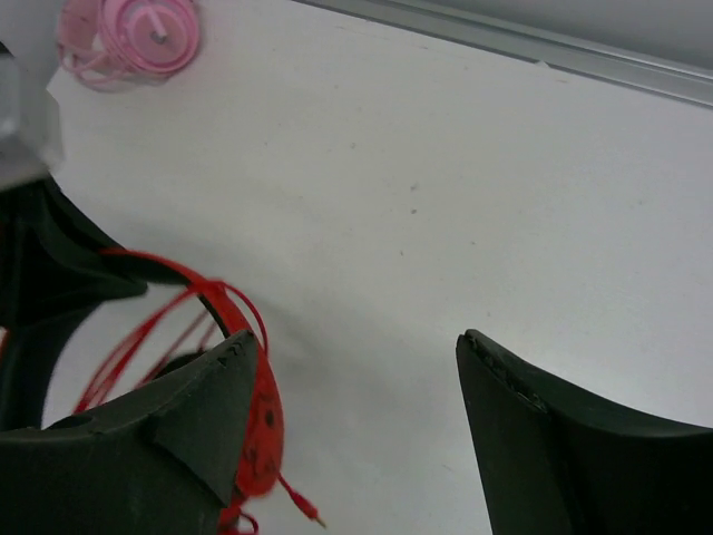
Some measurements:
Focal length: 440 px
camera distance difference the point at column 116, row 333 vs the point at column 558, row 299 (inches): 3.3
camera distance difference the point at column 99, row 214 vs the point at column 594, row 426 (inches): 18.9
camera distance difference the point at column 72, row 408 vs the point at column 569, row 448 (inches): 16.6
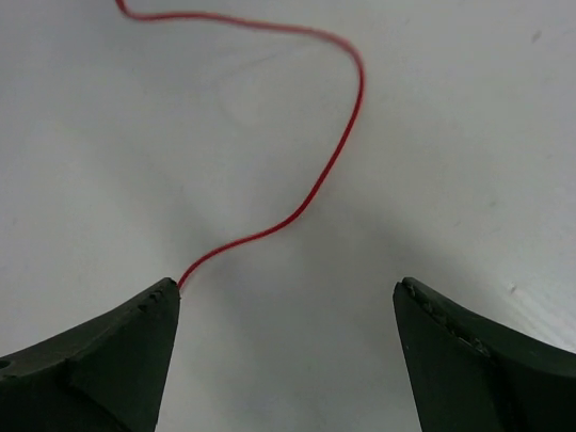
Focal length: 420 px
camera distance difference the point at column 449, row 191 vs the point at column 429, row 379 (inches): 4.1
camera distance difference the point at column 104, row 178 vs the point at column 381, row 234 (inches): 3.2
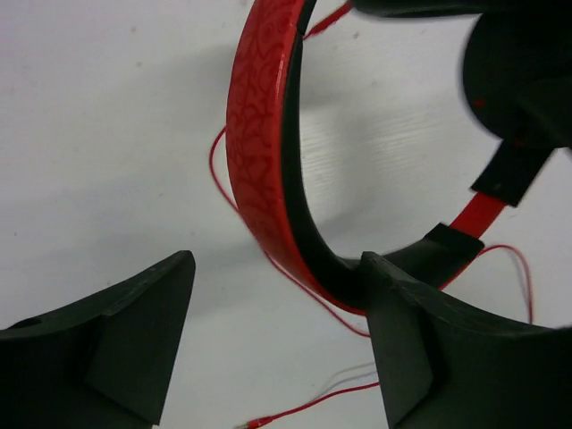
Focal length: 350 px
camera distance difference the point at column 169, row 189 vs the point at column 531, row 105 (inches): 5.8
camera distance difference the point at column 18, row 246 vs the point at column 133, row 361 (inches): 8.0
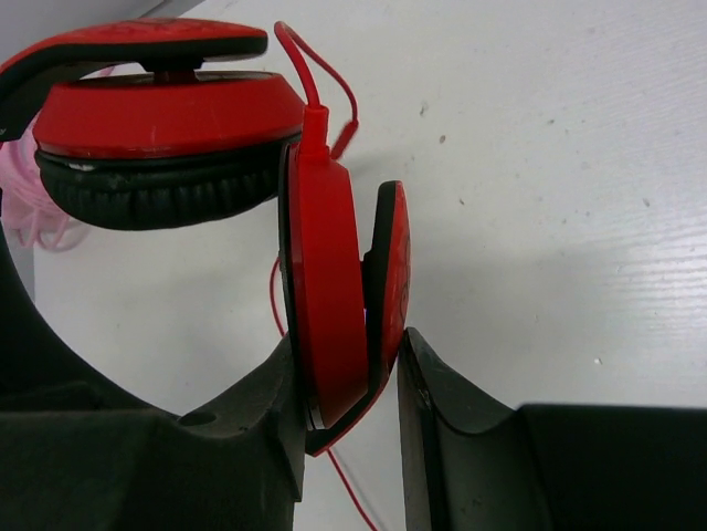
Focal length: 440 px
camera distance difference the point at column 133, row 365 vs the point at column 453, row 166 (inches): 6.3
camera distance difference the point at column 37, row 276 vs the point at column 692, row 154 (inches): 12.9
